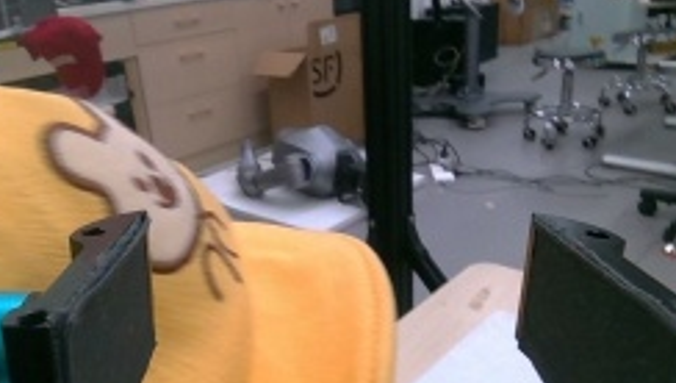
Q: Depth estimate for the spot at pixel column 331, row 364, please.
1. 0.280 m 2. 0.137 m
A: 2. 0.137 m
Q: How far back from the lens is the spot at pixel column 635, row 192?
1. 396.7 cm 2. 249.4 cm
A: 2. 249.4 cm
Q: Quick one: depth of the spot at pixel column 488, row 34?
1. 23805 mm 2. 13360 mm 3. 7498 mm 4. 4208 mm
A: 4. 4208 mm
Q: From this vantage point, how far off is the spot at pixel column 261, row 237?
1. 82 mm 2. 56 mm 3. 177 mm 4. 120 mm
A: 3. 177 mm
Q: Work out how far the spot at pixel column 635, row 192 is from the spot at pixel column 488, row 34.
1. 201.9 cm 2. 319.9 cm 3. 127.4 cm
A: 1. 201.9 cm
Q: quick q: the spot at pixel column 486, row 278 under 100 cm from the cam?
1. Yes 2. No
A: 1. Yes
